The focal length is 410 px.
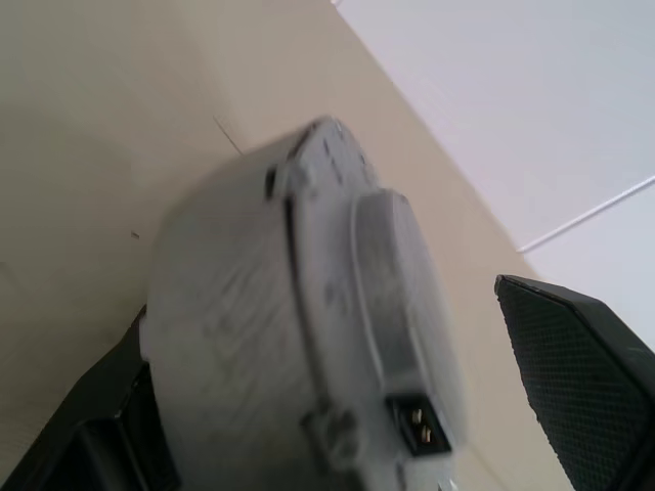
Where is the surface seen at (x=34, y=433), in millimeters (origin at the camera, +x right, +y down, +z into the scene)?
(-52, 33, 69)

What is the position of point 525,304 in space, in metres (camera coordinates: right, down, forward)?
(0.044, 0.013, 0.088)

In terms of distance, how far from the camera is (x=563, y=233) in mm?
503

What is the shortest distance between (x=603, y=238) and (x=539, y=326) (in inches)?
19.79

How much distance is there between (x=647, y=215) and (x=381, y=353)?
0.544m

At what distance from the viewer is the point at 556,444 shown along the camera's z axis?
0.254ft

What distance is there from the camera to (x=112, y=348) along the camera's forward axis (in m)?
0.069

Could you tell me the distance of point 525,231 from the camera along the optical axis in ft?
1.701

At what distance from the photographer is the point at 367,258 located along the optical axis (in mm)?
66

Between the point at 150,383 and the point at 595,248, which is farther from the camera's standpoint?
the point at 595,248

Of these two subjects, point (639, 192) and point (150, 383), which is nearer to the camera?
point (150, 383)

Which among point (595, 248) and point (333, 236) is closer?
point (333, 236)

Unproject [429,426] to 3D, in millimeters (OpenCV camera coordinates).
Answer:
(16, 28, 62)

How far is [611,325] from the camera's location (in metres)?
0.068

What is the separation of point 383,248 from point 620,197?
52.6 centimetres

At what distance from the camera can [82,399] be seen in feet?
0.201

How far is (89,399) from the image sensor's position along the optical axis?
0.202ft

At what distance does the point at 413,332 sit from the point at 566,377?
0.112ft

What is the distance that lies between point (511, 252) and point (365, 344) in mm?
458

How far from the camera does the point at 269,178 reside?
6.6 cm
